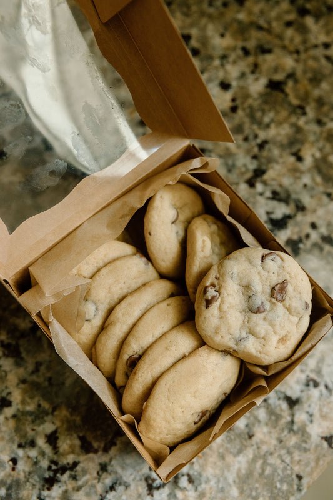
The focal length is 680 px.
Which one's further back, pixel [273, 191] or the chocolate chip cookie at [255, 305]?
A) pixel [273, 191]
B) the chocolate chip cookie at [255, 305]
A) pixel [273, 191]
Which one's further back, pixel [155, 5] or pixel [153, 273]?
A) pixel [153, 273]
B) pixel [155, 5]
A) pixel [153, 273]
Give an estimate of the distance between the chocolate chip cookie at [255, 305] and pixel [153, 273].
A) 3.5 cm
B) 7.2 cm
B) 7.2 cm
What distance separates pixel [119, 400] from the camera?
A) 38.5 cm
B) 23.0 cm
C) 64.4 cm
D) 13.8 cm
A) 38.5 cm
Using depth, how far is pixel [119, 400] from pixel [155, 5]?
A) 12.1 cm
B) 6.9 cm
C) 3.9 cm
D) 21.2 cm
D) 21.2 cm
